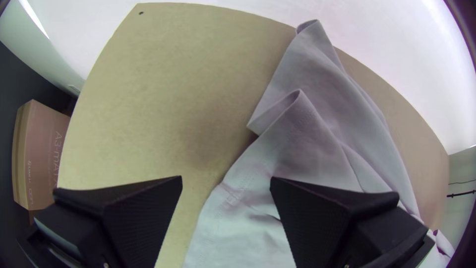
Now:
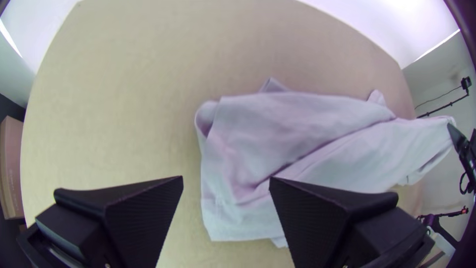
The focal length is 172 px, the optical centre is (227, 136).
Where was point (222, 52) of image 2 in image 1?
hidden
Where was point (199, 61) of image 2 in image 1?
hidden
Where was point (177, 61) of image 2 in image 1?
hidden
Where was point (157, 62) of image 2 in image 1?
hidden
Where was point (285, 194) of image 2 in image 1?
on the gripper
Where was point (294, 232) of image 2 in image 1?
on the gripper
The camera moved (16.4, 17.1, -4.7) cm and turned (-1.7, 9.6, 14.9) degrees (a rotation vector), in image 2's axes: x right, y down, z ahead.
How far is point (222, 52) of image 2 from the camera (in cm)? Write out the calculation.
Match in image 1: hidden, so can't triangulate
Depth ≈ 21.3 cm
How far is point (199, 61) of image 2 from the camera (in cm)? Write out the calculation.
Match in image 1: hidden, so can't triangulate
Depth ≈ 20.4 cm
